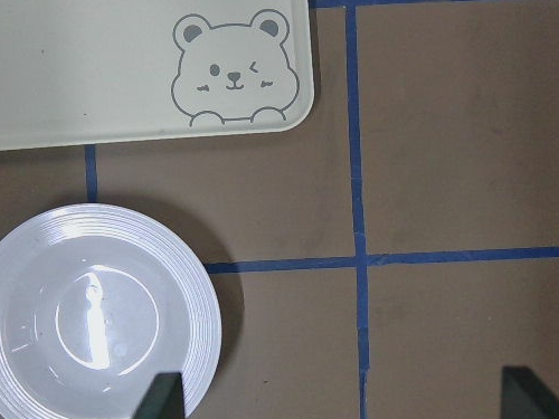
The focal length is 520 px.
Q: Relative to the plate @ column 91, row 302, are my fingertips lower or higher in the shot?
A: lower
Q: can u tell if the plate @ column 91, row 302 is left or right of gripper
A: left
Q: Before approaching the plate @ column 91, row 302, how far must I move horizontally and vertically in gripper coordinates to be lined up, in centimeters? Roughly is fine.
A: left 21 centimeters, then down 7 centimeters
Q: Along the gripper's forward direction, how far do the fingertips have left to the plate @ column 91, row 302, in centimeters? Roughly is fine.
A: 31 centimeters
